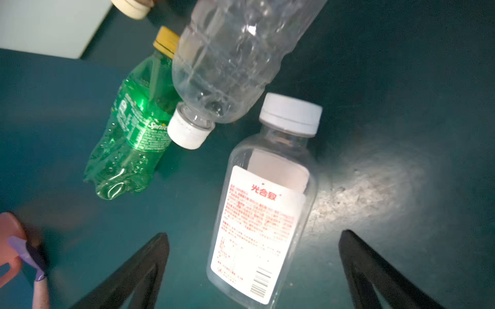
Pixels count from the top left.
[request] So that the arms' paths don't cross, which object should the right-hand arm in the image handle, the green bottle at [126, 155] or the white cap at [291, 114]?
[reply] The white cap.
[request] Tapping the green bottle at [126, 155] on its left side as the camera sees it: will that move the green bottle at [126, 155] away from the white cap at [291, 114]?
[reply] No.
